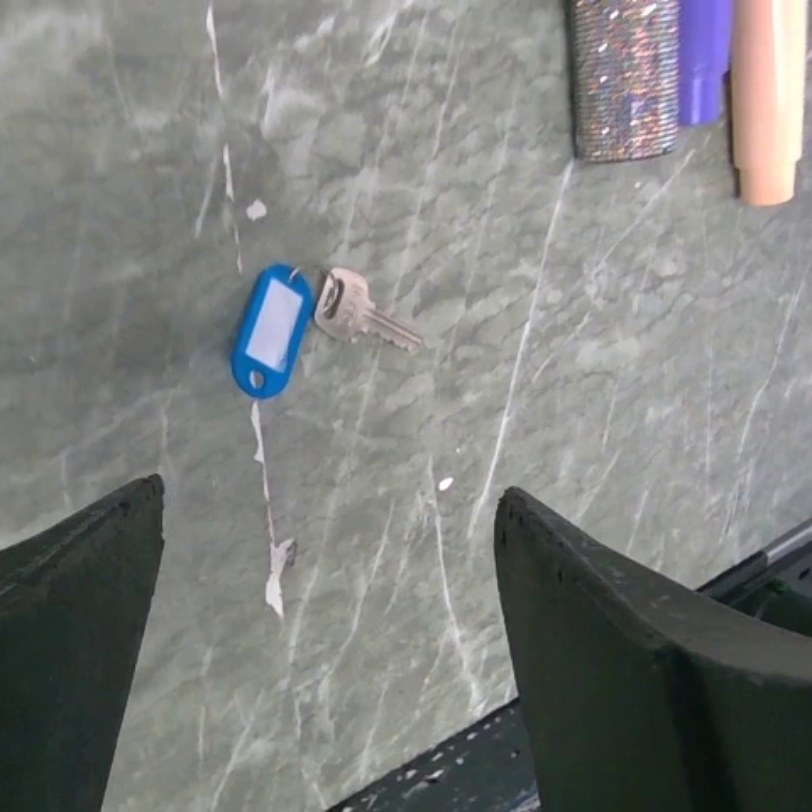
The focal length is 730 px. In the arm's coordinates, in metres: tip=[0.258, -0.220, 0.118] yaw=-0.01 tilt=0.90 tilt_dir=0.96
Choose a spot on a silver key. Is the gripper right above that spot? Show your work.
Silver key: at (345, 313)
Going straight down, the gripper lands at: (145, 411)
Error right in the picture ≈ 0.073 m
Error up in the picture ≈ 0.030 m
Picture right, in the arm's axes = (cos(yaw), sin(yaw)) = (cos(-0.01), sin(-0.01)) = (1.000, -0.010)
Picture up, in the arm's axes = (-sin(yaw), cos(yaw)) = (0.010, 1.000)
Move = error right * picture right + error up * picture up = 0.073 * (1.000, -0.010) + 0.030 * (0.010, 1.000) = (0.073, 0.029) m
New position = tip + move = (0.258, -0.220) + (0.073, 0.029) = (0.331, -0.191) m
Length of the move = sqrt(0.073^2 + 0.029^2) = 0.079 m
Lined up (within 0.02 m)? 0.079 >= 0.02, so no
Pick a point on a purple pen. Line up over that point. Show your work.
Purple pen: at (699, 54)
Going straight down, the gripper lands at: (145, 411)
Error right in the picture ≈ 0.237 m
Error up in the picture ≈ 0.139 m
Picture right, in the arm's axes = (cos(yaw), sin(yaw)) = (cos(-0.01), sin(-0.01)) = (1.000, -0.010)
Picture up, in the arm's axes = (-sin(yaw), cos(yaw)) = (0.010, 1.000)
Move = error right * picture right + error up * picture up = 0.237 * (1.000, -0.010) + 0.139 * (0.010, 1.000) = (0.238, 0.137) m
New position = tip + move = (0.258, -0.220) + (0.238, 0.137) = (0.496, -0.083) m
Length of the move = sqrt(0.238^2 + 0.137^2) = 0.275 m
Lined up already (within 0.02 m)? 0.275 >= 0.02, so no
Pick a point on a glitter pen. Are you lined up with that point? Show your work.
Glitter pen: at (640, 51)
Going straight down, the gripper lands at: (145, 411)
Error right in the picture ≈ 0.187 m
Error up in the picture ≈ 0.131 m
Picture right, in the arm's axes = (cos(yaw), sin(yaw)) = (cos(-0.01), sin(-0.01)) = (1.000, -0.010)
Picture up, in the arm's axes = (-sin(yaw), cos(yaw)) = (0.010, 1.000)
Move = error right * picture right + error up * picture up = 0.187 * (1.000, -0.010) + 0.131 * (0.010, 1.000) = (0.188, 0.129) m
New position = tip + move = (0.258, -0.220) + (0.188, 0.129) = (0.446, -0.091) m
Length of the move = sqrt(0.188^2 + 0.129^2) = 0.228 m
Lined up (within 0.02 m)? 0.228 >= 0.02, so no
